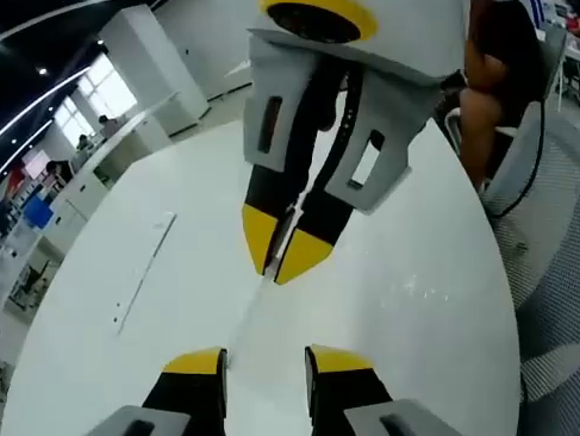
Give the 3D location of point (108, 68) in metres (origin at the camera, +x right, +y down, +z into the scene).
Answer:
(-3.526, -3.159, 3.459)

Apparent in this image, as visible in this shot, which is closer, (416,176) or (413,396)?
(413,396)

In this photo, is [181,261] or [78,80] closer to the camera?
[181,261]

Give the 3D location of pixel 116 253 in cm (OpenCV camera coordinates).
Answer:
(-43.4, 8.4, 52.0)

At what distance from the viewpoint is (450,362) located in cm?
17.7

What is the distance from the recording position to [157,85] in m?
3.480

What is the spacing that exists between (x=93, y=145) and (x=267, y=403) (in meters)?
4.942

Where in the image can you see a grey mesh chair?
(577, 304)

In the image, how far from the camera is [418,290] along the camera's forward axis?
9.67 inches

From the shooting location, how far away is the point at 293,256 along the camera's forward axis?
13.0 centimetres

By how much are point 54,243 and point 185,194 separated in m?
1.911

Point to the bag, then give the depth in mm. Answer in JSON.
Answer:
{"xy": [245, 319], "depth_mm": 294}

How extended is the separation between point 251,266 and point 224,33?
4.736 m

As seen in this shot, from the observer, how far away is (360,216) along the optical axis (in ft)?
1.142

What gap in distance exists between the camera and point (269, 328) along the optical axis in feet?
0.905

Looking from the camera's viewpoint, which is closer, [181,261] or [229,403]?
[229,403]

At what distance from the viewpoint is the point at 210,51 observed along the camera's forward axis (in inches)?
149.21

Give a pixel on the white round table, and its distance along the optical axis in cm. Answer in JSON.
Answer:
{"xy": [101, 363], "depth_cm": 29.6}

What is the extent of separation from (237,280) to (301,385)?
0.175m

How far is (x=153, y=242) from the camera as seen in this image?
0.484m
